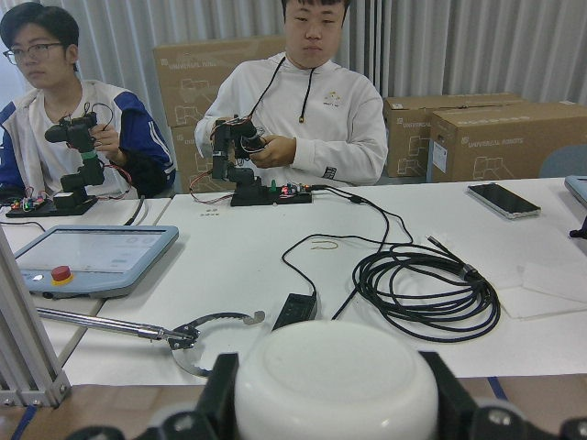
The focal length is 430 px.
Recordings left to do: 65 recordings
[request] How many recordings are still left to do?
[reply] 65 recordings
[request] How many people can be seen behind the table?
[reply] There are two people.
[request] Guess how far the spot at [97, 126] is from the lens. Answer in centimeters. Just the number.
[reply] 111.5
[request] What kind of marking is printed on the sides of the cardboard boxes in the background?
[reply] Line drawings
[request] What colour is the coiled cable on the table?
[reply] Black
